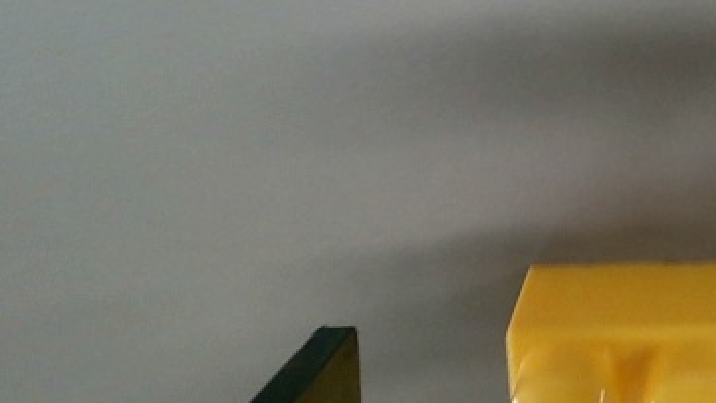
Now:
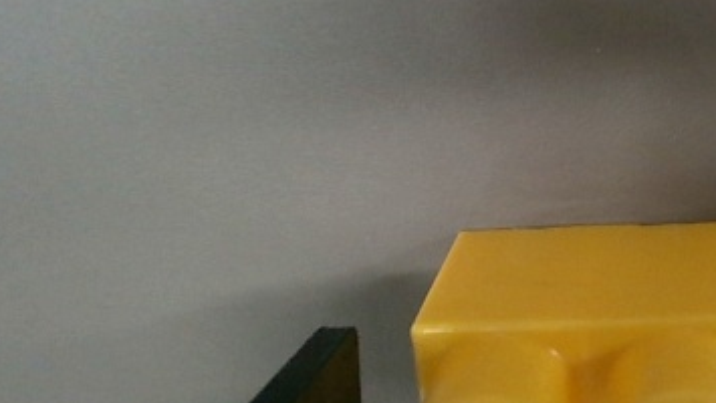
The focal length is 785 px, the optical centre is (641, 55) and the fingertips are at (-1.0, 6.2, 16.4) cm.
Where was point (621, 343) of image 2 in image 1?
[651, 346]
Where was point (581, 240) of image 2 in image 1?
[620, 275]
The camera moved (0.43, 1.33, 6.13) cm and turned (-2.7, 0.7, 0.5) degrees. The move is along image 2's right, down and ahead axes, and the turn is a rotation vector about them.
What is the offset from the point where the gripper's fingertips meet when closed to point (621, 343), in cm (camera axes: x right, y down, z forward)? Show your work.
In image 1: (651, 346)
Lens distortion: small
Without the rotation = (651, 346) rotated by (2.7, -0.7, -0.5) degrees = (644, 305)
Disparity in y = 305 - 343 = -38 px
Pixels from centre = 305 - 55 = 250 px
Depth = (focal length · move down - pixels from centre · move ahead) / disparity = (785 · 1.33 - 250 · 6.13) / (-38) = (1044.05 - 1532.5) / (-38) = -488.45 / (-38) = 12.9 cm
Right of the camera = (x - centre x) · depth / focal length = (621 - 641) · 12.9 / 785 = -0.3 cm
Down from the camera = (y - centre y) · depth / focal length = (343 - 55) · 12.9 / 785 = 4.7 cm
Offset = (right, down, depth) - fingertips = (-0.3, 4.7, 12.9) - (-1.0, 6.2, 16.4) = (0.7, -1.5, -3.5) cm
If I closed now, would that point be between the fingertips? maybe
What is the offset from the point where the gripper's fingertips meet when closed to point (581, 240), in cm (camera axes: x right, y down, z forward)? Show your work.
In image 1: (620, 275)
Lens distortion: small
Without the rotation = (620, 275) rotated by (2.7, -0.7, -0.5) degrees = (612, 236)
Disparity in x = 612 - 581 = 31 px
Pixels from centre = 612 - 641 = -29 px
Depth = (focal length · move right - pixels from centre · move ahead) / disparity = (785 · 0.43 - (-29) · 6.13) / 31 = (337.55 - (-177.77)) / 31 = 515.32 / 31 = 16.6 cm
Right of the camera = (x - centre x) · depth / focal length = (581 - 641) · 16.6 / 785 = -1.3 cm
Down from the camera = (y - centre y) · depth / focal length = (240 - 55) · 16.6 / 785 = 3.9 cm
Offset = (right, down, depth) - fingertips = (-1.3, 3.9, 16.6) - (-1.0, 6.2, 16.4) = (-0.3, -2.3, 0.2) cm
If I closed now, would that point be between the fingertips? no
